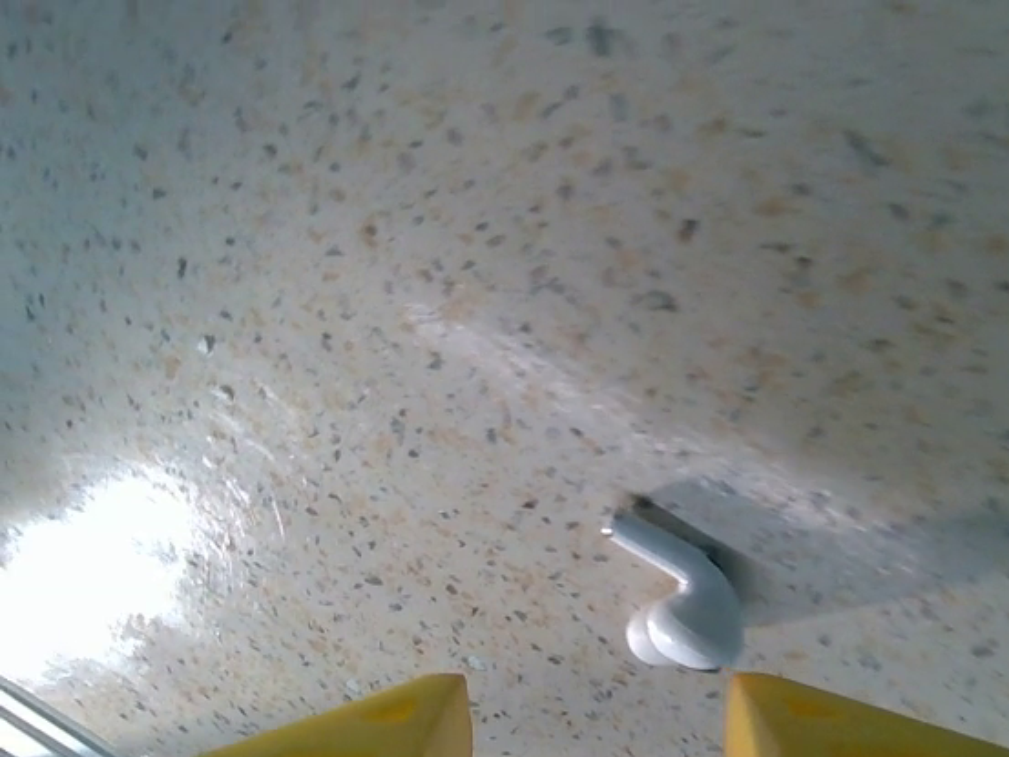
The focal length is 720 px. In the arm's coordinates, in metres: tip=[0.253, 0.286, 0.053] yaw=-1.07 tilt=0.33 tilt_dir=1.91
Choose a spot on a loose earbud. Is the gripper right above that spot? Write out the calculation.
Loose earbud: at (681, 610)
Where the gripper would land: (666, 557)
Offset right in the picture ≈ 0.005 m
Offset up in the picture ≈ -0.008 m
Picture right, in the arm's axes = (cos(yaw), sin(yaw)) = (cos(-1.07), sin(-1.07)) = (0.480, -0.877)
Picture up, in the arm's axes = (-sin(yaw), cos(yaw)) = (0.877, 0.480)
Move = offset right × picture right + offset up × picture up = 0.005 × (0.480, -0.877) + (-0.008) × (0.877, 0.480) = (-0.005, -0.008) m
Target = tip + move = (0.253, 0.286) + (-0.005, -0.008) = (0.248, 0.278) m
Distance to move = √((-0.005)² + (-0.008)²) = 0.009 m
Lined up (within 0.02 m)? 0.009 < 0.02, so yes
